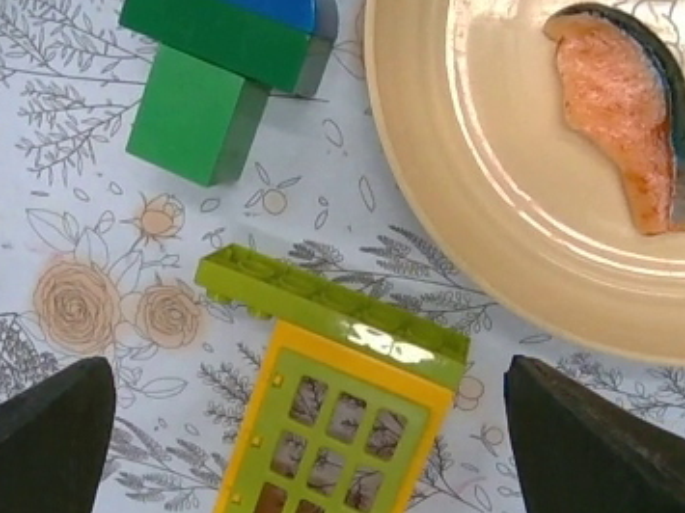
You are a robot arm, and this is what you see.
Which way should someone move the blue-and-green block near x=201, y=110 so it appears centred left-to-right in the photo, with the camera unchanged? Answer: right
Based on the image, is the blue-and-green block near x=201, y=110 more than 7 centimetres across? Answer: no
